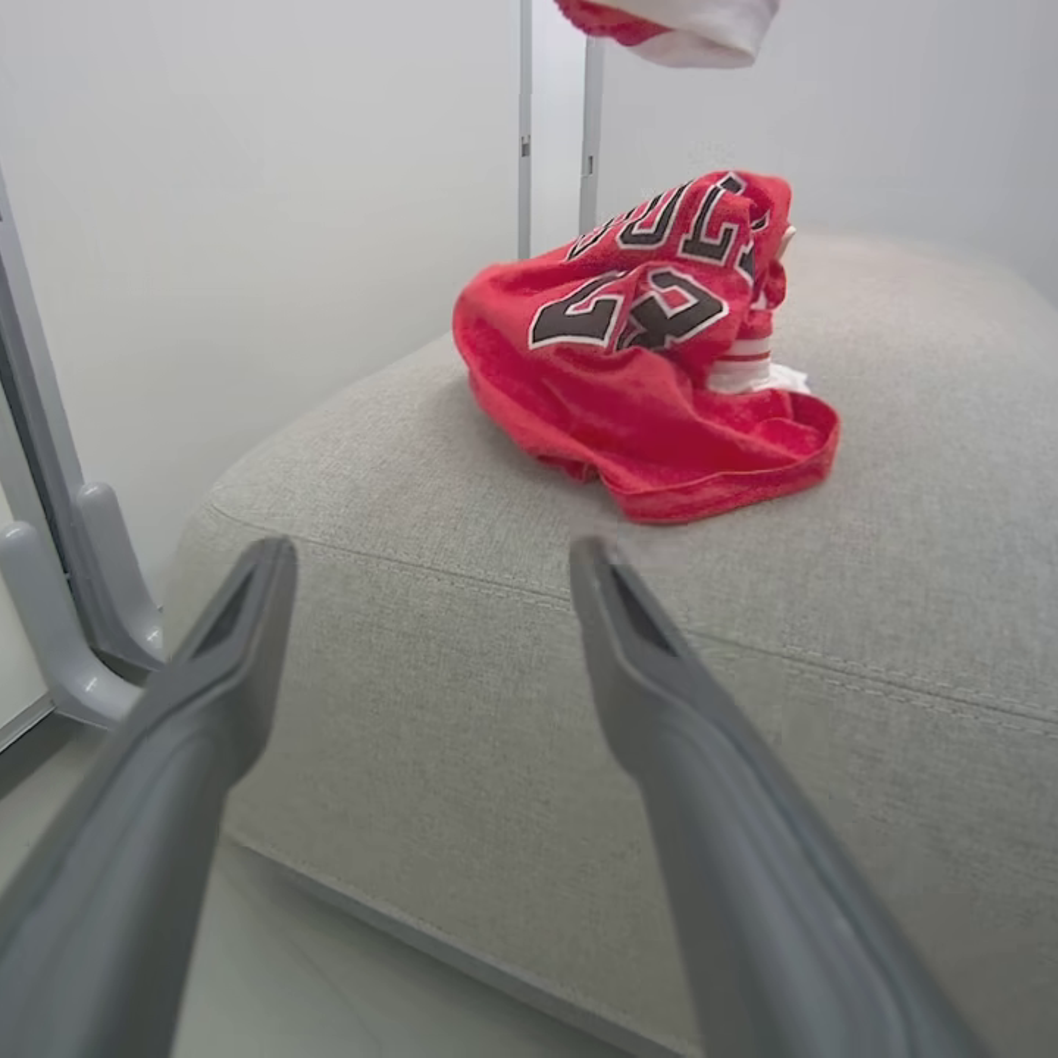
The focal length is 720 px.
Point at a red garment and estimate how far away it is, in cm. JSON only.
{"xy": [600, 325], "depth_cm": 32.2}
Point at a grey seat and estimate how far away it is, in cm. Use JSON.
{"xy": [1030, 659], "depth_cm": 23.8}
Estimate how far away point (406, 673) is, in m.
0.322
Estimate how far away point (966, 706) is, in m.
0.236
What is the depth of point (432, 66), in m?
1.018
